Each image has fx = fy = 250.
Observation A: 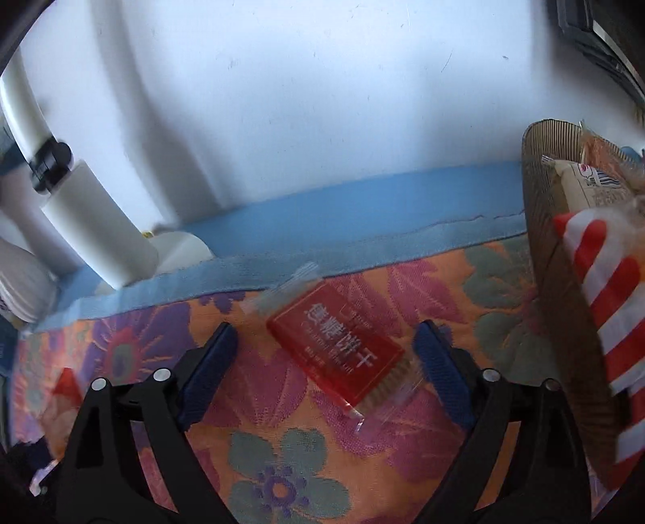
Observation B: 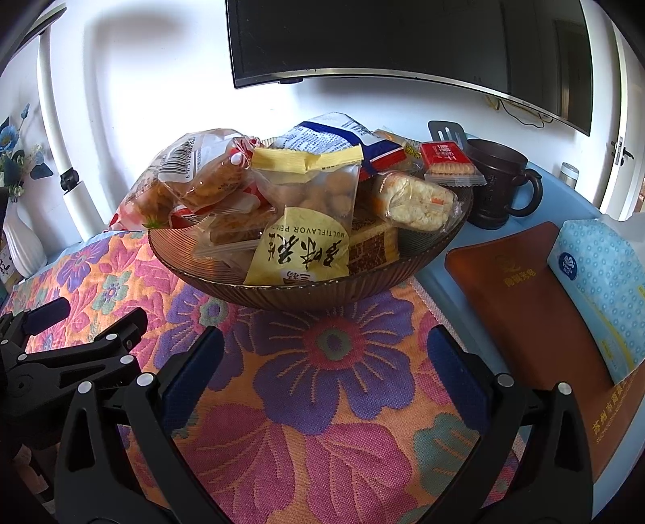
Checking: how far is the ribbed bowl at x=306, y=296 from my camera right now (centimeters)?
about 10.2 centimetres
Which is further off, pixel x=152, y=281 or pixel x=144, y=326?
pixel x=152, y=281
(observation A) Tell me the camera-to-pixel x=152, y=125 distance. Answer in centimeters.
about 13.1 centimetres
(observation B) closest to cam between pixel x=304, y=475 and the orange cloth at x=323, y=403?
pixel x=304, y=475
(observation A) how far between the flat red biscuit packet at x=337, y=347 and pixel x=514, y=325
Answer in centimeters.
about 10.3 centimetres
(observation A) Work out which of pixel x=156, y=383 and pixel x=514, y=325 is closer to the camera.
pixel x=156, y=383
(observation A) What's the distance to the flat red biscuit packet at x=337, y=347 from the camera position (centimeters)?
about 11.0 centimetres
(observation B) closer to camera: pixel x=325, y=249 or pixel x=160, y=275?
pixel x=325, y=249
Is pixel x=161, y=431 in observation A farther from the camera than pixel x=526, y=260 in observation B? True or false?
false
